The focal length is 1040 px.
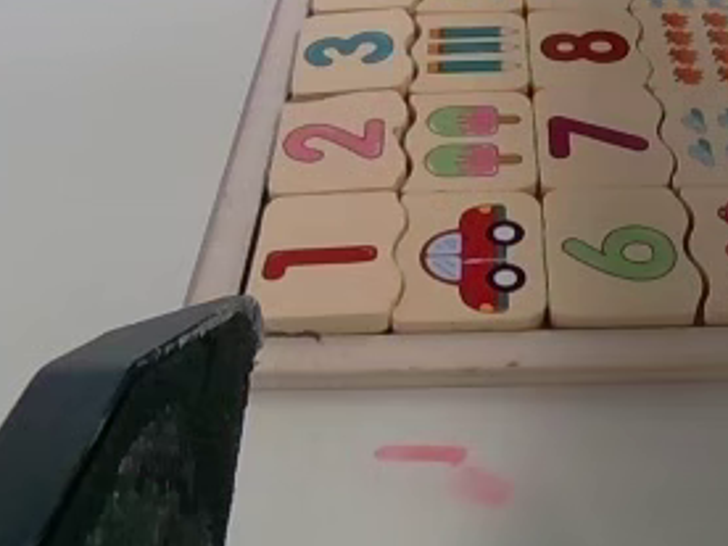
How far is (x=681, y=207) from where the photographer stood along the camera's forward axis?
0.659 feet

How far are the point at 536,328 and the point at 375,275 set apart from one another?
0.031m

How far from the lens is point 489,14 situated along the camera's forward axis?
10.30 inches

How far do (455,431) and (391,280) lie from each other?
0.110 feet

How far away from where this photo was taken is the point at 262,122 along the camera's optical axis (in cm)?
23.8

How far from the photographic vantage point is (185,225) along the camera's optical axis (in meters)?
0.214

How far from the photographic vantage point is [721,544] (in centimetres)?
15.1

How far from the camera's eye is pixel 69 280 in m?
0.206

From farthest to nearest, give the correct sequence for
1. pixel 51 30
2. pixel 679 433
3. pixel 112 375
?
pixel 51 30 > pixel 679 433 > pixel 112 375

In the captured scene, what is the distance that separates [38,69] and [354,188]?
0.317ft

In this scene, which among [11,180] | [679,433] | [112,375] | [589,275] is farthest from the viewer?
[11,180]

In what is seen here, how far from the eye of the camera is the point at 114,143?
0.781 feet

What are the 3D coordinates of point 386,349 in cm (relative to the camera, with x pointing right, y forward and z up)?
(0.4, 18.4, -1.3)

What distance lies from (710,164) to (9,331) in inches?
5.51

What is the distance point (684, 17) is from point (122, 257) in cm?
14.8

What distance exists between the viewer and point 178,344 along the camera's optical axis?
0.271 feet

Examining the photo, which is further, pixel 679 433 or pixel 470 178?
pixel 470 178

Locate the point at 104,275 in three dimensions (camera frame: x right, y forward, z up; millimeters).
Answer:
(-48, 206, 0)

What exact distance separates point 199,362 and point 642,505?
9.5 centimetres

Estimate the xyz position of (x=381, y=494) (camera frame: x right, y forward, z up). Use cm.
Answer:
(0.3, 16.5, -3.4)

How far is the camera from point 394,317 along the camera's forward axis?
186 mm

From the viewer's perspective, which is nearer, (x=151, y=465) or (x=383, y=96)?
(x=151, y=465)

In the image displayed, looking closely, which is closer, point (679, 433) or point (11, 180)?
point (679, 433)
